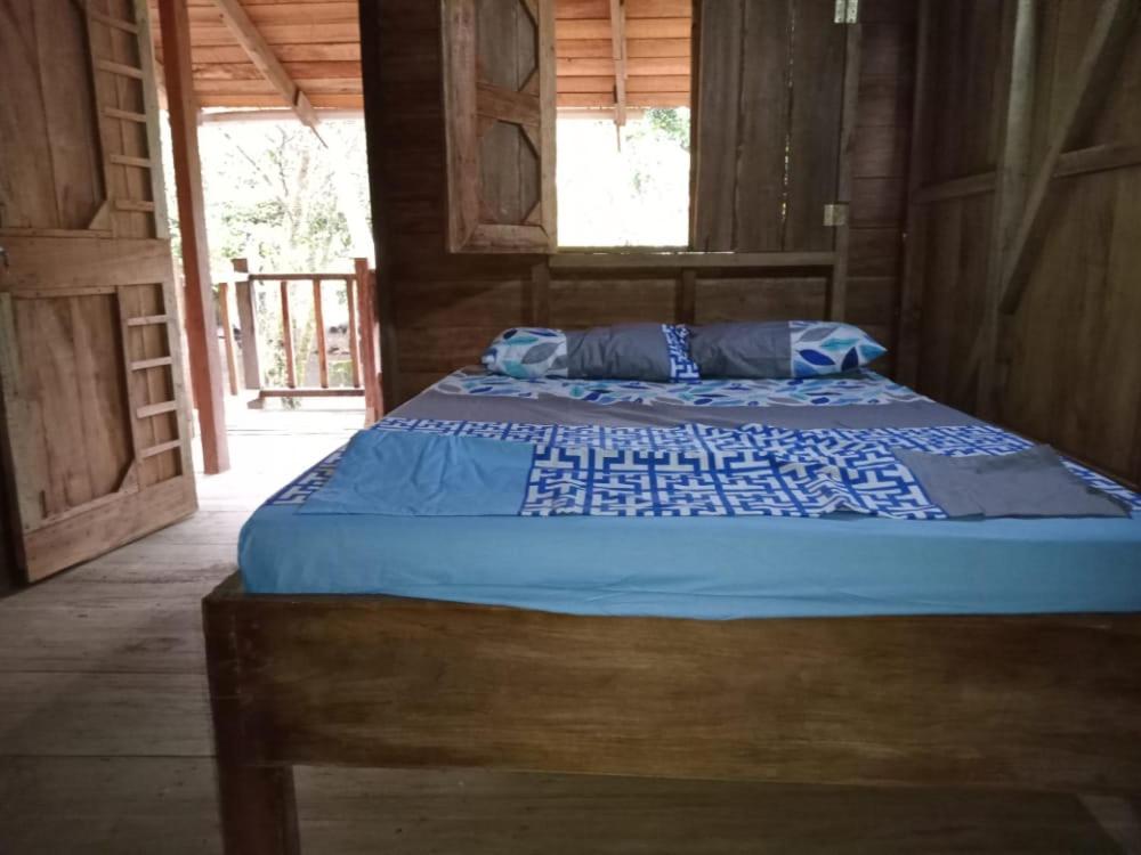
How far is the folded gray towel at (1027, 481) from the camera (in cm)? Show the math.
Endpoints: (896, 452), (1128, 515)
True size ≈ 39.7 cm
Size in pixels = √((1128 - 896)² + (515 - 452)²) = 240 px
Focal length ≈ 780 px
Distance from the camera = focal length × true size / size in pixels = 780 × 39.7 / 240 = 129.0 cm
